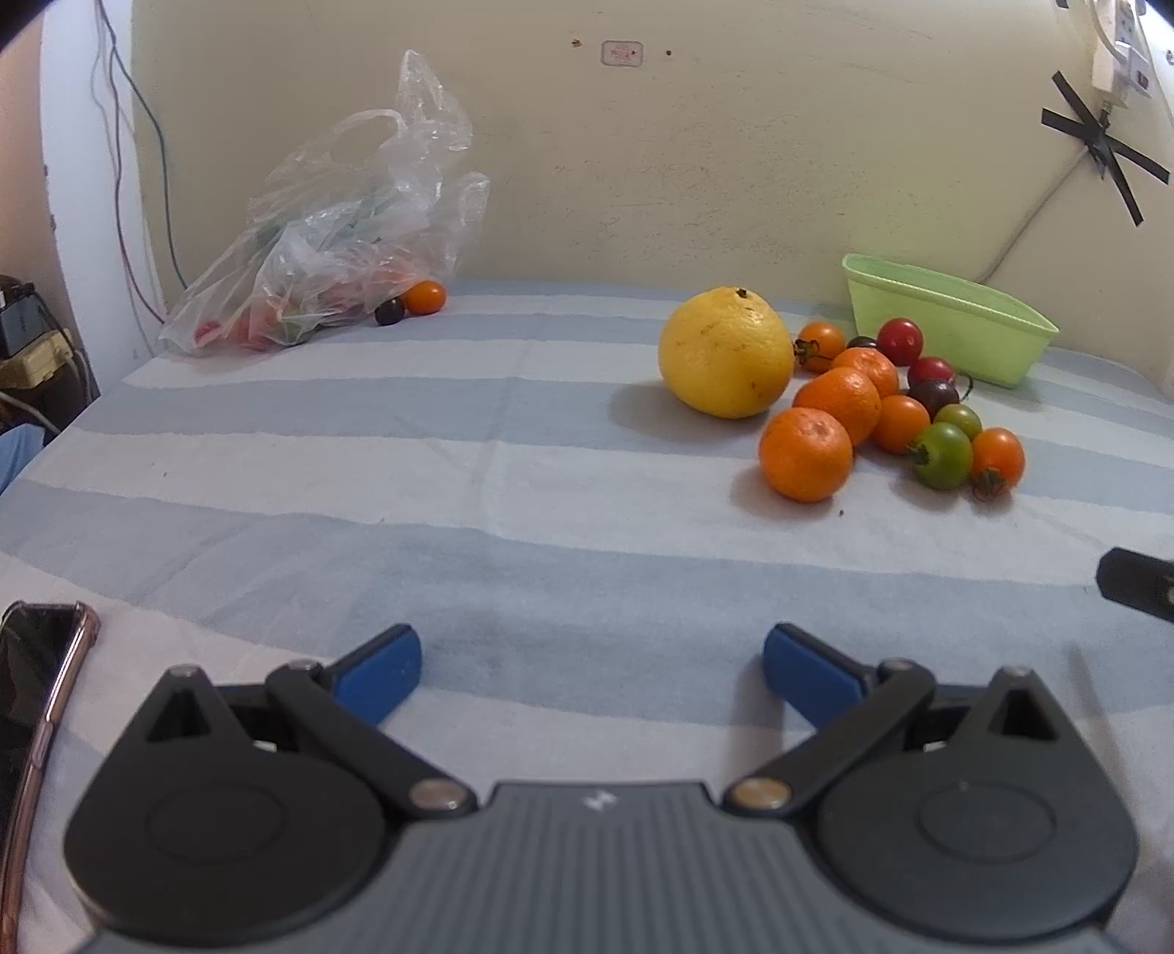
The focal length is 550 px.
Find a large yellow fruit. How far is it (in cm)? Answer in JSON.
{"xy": [727, 352], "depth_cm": 22.0}
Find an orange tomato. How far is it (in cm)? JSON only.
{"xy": [422, 299], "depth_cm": 37.6}
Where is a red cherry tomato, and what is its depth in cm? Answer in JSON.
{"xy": [899, 339], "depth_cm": 26.3}
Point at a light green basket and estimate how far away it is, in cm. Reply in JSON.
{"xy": [972, 326], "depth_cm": 28.4}
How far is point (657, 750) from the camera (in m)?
0.125
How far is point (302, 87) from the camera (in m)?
0.341
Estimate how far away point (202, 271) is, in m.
0.448
